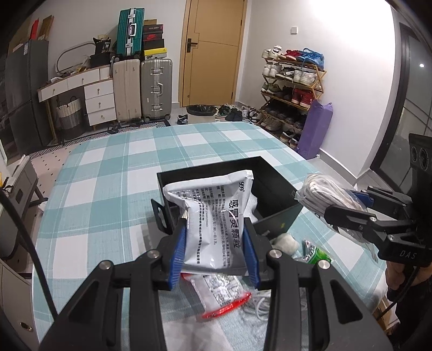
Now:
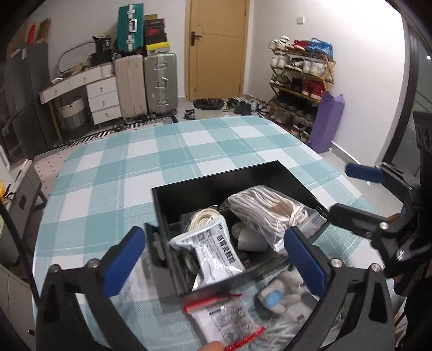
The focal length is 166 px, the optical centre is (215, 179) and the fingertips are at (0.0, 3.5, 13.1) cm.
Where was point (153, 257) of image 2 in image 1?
[158, 224]
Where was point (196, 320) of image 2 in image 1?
[192, 282]
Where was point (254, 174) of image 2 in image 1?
[238, 165]
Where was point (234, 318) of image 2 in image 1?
[225, 281]
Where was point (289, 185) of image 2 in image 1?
[269, 175]
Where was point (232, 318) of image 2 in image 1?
[223, 281]
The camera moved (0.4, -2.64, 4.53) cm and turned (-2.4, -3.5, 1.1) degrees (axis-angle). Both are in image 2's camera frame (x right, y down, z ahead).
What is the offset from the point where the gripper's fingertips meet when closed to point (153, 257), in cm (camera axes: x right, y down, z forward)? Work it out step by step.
Match in image 1: (158, 224)
Lens distortion: too large to triangulate
Depth ≈ 12.6 cm
Right of the camera ≈ -5.3 cm
Down from the camera ≈ 6.8 cm
From the fingertips = (right, down, depth) - fingertips = (-5.3, 6.8, 12.6) - (0.0, 3.5, 13.1) = (-5.3, 3.3, -0.5) cm
Between the fingers? no
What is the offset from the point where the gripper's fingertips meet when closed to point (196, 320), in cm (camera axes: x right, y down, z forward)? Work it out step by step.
Match in image 1: (192, 282)
Lens distortion: too large to triangulate
Depth ≈ 11.2 cm
Right of the camera ≈ -1.8 cm
Down from the camera ≈ 13.1 cm
From the fingertips = (right, down, depth) - fingertips = (-1.8, 13.1, 11.2) - (0.0, 3.5, 13.1) = (-1.8, 9.6, -1.9) cm
Between the fingers? no
